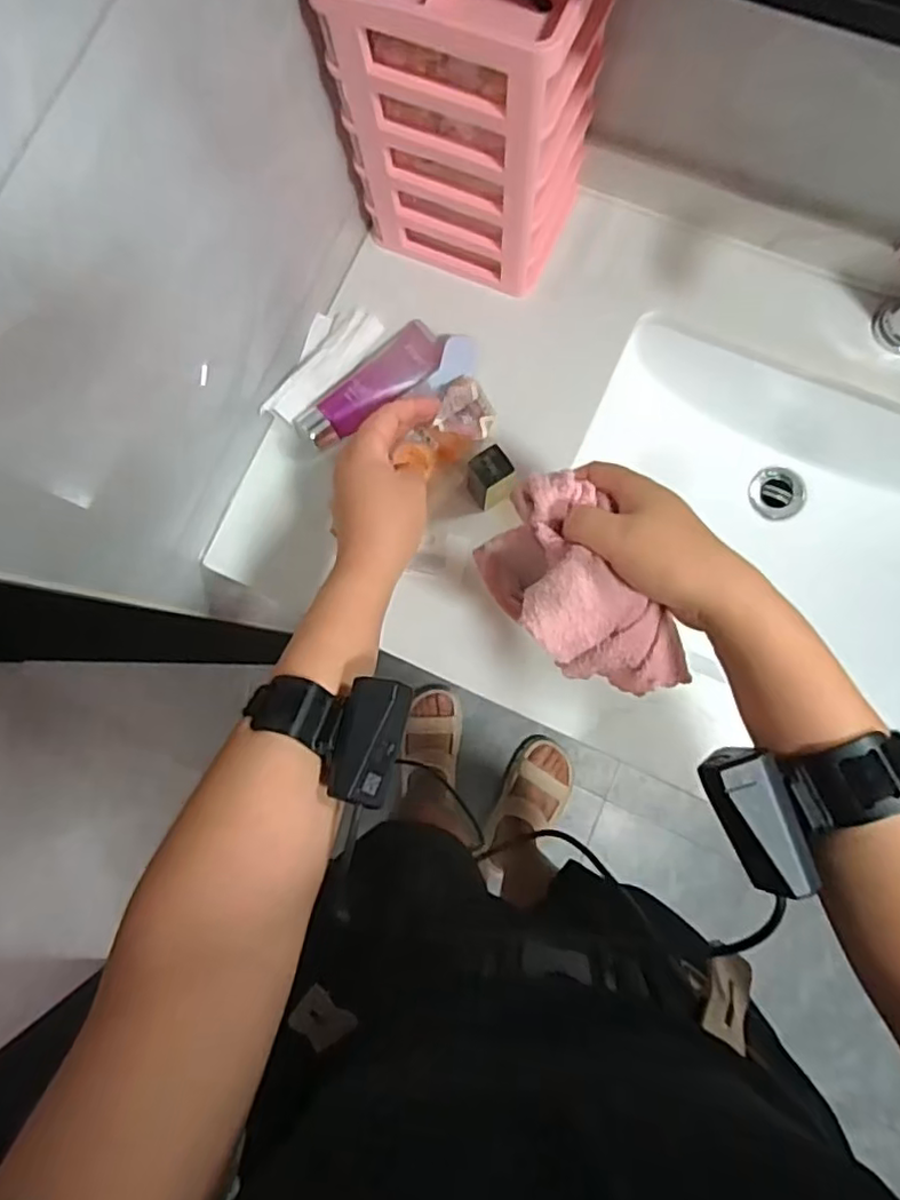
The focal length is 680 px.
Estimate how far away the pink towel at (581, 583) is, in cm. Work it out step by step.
Edge pixels: (528, 479), (647, 694)
Real span ~ 16.3 cm
Span in pixels = sqrt((647 - 528)**2 + (694 - 479)**2) = 246 px
Depth = focal length * real span / span in pixels = 680 * 16.3 / 246 = 45.1 cm
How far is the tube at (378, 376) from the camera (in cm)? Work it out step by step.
Edge pixels: (309, 439), (436, 335)
Real span ~ 15.0 cm
Span in pixels = sqrt((436 - 309)**2 + (439 - 335)**2) = 164 px
Depth = focal length * real span / span in pixels = 680 * 15.0 / 164 = 62.2 cm
